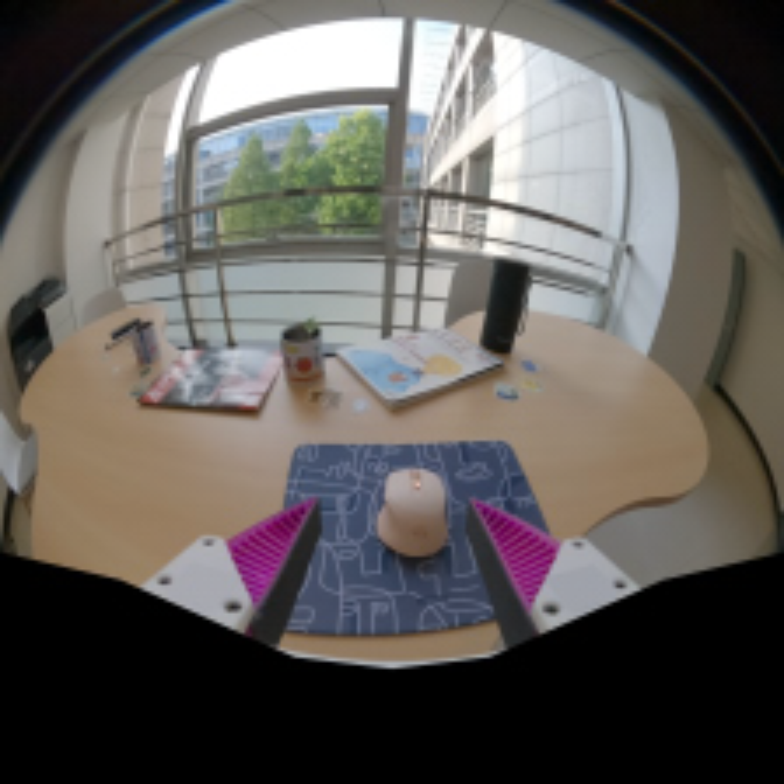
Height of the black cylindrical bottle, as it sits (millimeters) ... 191
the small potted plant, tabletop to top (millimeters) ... 93
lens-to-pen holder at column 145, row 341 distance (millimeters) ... 523
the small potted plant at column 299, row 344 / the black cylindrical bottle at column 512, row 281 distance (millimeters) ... 450
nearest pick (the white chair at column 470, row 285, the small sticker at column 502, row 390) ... small sticker
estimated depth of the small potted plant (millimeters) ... 475
